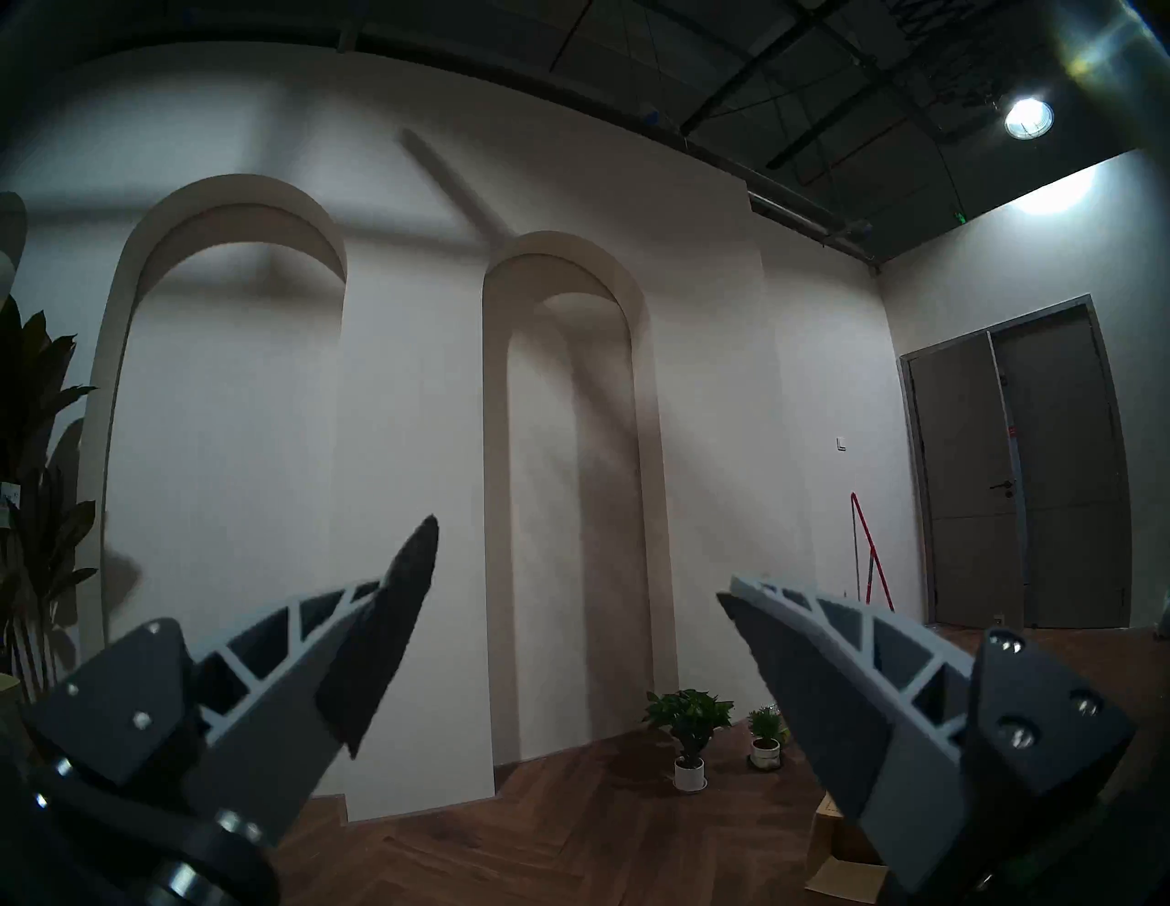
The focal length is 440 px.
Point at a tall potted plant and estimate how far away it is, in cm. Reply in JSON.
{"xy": [692, 715], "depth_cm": 146.8}
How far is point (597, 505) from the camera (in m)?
1.99
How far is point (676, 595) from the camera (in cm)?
186.5
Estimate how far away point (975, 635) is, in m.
2.52
